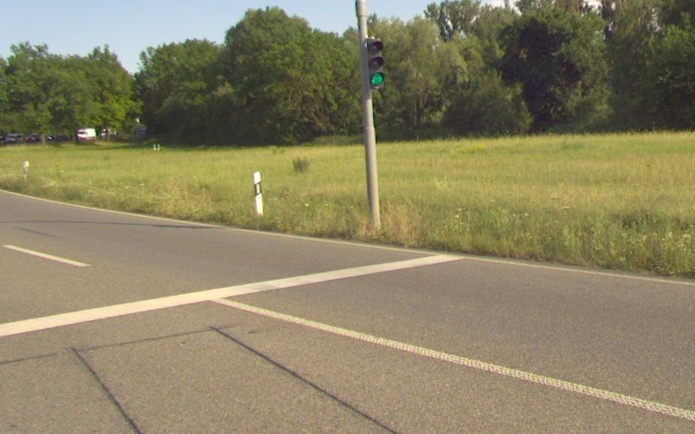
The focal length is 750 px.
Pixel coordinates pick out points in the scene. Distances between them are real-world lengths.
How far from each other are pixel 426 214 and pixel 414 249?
2.19 metres

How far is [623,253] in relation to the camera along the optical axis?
29.9 ft

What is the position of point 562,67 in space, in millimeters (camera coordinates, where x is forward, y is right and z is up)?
(63632, 18991, 12828)

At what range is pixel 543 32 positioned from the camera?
6457 centimetres

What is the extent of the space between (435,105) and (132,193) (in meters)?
56.4

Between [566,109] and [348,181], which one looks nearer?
[348,181]

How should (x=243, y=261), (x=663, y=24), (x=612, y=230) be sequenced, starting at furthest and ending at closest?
(x=663, y=24) → (x=243, y=261) → (x=612, y=230)

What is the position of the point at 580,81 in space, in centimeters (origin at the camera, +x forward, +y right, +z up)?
(6762, 2201, 1236)

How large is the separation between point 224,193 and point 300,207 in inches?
163

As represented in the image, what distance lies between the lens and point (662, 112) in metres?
48.9

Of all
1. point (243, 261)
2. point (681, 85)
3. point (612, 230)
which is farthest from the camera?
point (681, 85)

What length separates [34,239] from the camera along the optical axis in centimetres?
1406

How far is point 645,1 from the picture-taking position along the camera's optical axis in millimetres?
56106

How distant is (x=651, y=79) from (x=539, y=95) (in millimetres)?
17327

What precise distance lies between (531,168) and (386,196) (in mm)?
5173

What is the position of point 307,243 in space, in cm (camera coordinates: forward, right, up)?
(1236, -60, -40)

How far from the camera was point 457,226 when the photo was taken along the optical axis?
38.1ft

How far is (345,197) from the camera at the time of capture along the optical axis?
15864 millimetres

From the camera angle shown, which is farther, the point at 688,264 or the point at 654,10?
the point at 654,10

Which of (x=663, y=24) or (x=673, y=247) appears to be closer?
(x=673, y=247)

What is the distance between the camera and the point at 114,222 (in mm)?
17502

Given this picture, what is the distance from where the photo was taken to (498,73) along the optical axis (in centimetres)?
6868

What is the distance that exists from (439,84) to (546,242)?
202 feet
